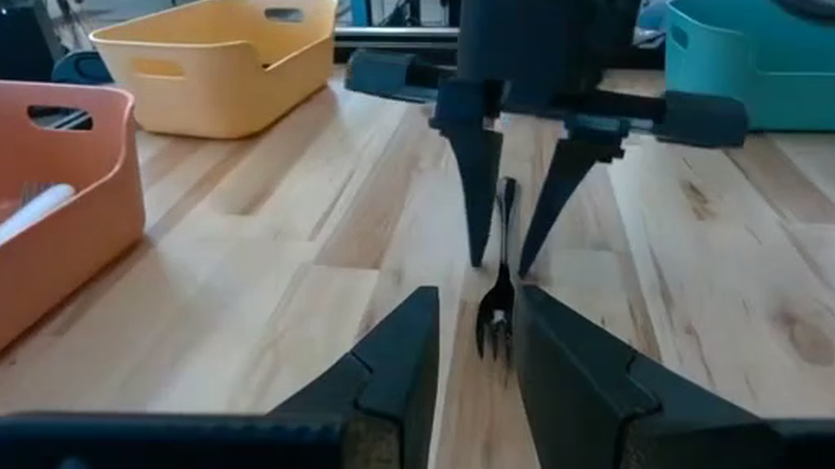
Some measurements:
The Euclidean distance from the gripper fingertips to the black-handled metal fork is 13 cm.
